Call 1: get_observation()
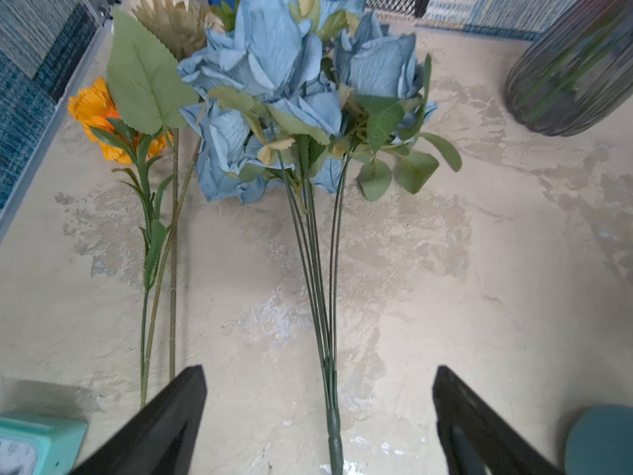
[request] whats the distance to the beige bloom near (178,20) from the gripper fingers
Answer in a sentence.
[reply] It's 12.3 inches.
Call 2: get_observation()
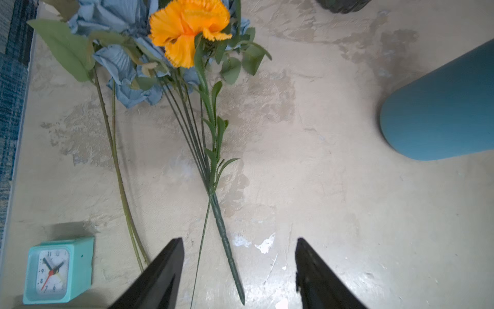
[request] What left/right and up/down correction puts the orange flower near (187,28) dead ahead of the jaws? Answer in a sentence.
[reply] Translate 1.6 inches to the left and 4.2 inches up.
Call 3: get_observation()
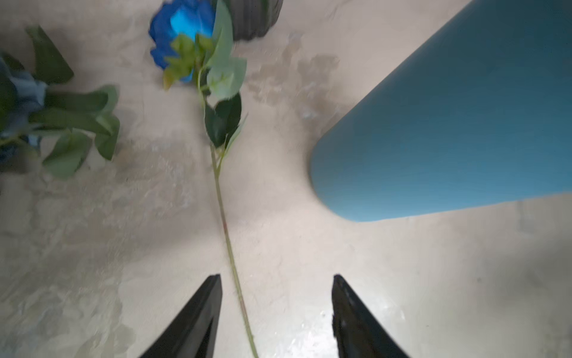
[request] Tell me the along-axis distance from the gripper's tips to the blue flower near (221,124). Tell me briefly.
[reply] 5.1 inches from the fingertips.
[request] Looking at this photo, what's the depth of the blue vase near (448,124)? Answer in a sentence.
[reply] It's about 3.2 inches away.
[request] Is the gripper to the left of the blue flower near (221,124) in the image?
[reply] Nope.
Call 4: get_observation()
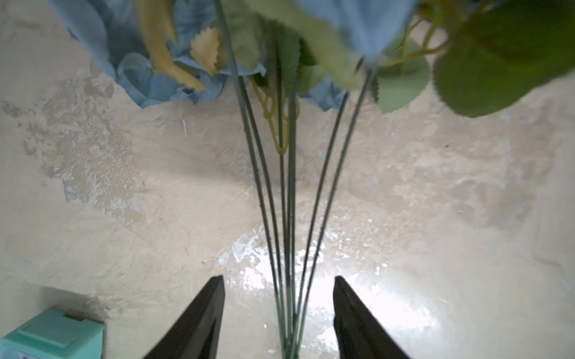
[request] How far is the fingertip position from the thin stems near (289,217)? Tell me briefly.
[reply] approx 2.2 inches
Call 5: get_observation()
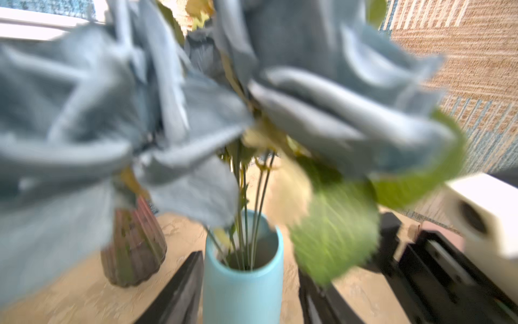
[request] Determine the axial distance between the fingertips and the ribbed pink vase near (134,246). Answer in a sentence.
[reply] I'd say 5.8 inches.
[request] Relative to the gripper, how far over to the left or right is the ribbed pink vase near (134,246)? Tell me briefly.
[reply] 7.4 inches to the left, approximately.
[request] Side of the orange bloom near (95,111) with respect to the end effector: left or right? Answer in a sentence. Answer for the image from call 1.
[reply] Pretty sure it's left.
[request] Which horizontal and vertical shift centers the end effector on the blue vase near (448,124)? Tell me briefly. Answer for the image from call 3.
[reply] Roughly 2.9 inches to the right and 2.7 inches up.
